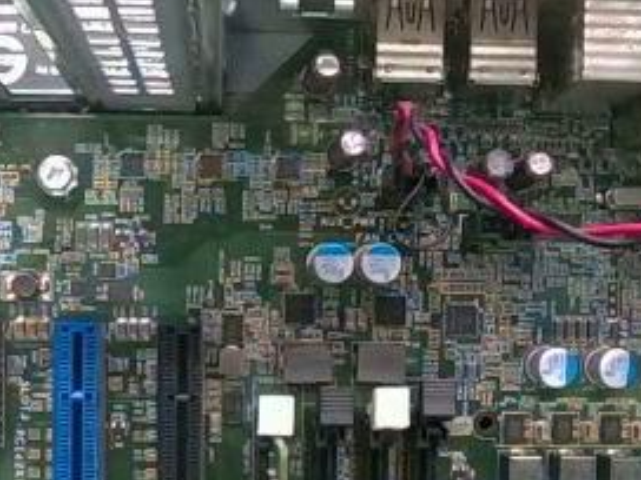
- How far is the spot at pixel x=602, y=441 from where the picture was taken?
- 194 mm.
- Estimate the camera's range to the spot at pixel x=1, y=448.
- 181 mm.
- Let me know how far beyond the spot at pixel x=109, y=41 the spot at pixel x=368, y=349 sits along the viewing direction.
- 42 mm.
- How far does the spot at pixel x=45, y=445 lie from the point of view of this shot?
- 182 mm.
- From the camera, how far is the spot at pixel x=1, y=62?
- 158 mm.
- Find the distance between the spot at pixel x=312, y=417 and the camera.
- 186 mm.
